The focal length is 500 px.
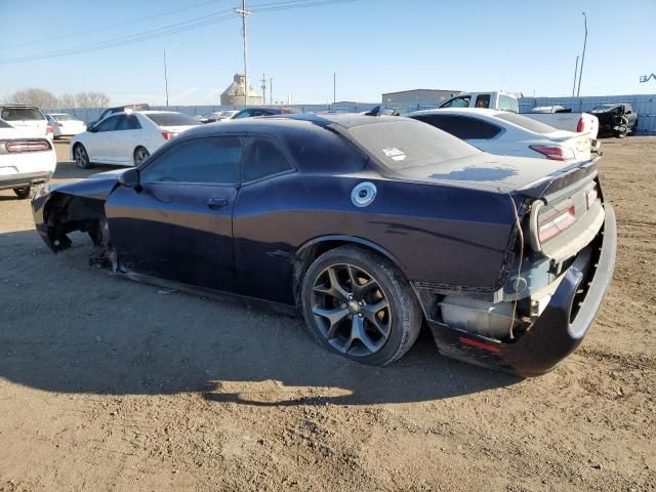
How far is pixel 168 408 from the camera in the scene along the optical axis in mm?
2797

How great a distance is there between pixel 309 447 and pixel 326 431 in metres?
0.15

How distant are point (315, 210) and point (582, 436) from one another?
1.87m

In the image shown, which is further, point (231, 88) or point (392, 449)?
point (231, 88)

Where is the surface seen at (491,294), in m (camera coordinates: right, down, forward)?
(0.83, 0.25, 2.55)

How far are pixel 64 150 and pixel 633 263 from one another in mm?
20407

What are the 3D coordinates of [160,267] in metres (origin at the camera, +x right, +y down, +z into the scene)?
(-1.38, 0.17, 4.13)

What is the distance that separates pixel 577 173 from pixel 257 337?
234cm

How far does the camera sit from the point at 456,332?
274 cm

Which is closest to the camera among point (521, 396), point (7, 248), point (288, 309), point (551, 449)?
point (551, 449)

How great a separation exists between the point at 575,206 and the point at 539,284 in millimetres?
753

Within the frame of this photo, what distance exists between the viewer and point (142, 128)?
37.4 feet

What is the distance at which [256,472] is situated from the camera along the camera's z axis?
2289 millimetres

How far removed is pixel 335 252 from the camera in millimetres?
3080

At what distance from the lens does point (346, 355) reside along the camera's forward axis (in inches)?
126

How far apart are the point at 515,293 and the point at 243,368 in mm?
1709

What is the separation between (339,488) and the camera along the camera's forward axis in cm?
216

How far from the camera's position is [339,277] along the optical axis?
321cm

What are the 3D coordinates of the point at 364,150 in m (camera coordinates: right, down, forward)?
(0.23, -0.61, 3.21)

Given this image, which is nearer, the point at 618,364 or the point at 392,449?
the point at 392,449

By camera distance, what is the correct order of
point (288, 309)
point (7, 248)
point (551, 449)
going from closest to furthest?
point (551, 449)
point (288, 309)
point (7, 248)

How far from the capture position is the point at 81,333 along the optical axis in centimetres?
373

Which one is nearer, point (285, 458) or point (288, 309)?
point (285, 458)
